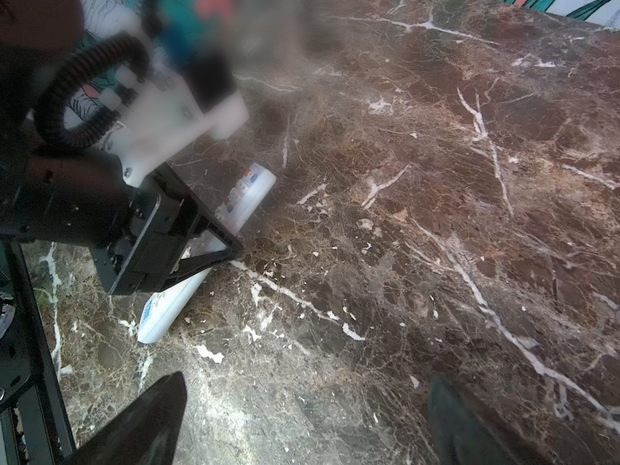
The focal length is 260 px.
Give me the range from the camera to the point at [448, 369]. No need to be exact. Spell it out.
Twenty centimetres

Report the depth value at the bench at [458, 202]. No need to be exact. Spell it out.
Twenty-six centimetres

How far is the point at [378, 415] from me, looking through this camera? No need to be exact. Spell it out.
Twenty centimetres

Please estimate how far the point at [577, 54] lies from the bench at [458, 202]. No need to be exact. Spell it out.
Twenty-four centimetres

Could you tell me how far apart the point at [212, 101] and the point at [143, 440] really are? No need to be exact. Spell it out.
Sixteen centimetres

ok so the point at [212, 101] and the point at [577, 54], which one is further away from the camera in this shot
The point at [577, 54]

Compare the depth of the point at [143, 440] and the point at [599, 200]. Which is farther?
The point at [599, 200]

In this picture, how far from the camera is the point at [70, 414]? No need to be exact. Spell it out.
Twenty-four centimetres

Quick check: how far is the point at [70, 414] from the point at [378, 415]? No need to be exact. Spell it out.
Twenty-nine centimetres

